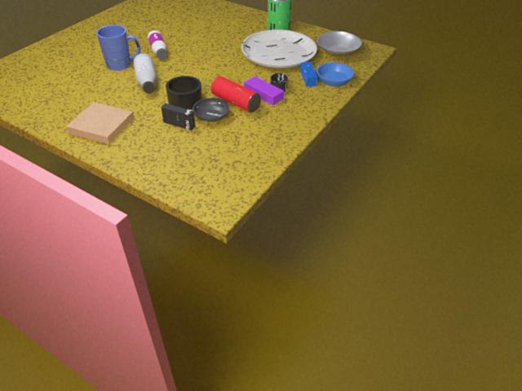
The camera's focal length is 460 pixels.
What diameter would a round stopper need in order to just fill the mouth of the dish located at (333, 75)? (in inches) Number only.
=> 4
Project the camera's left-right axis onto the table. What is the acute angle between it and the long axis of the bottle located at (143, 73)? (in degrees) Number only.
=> 74
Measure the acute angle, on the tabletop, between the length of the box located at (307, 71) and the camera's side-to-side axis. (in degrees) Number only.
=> 82
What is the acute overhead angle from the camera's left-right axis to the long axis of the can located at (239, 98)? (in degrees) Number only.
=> 40
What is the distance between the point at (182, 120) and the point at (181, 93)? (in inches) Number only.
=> 3
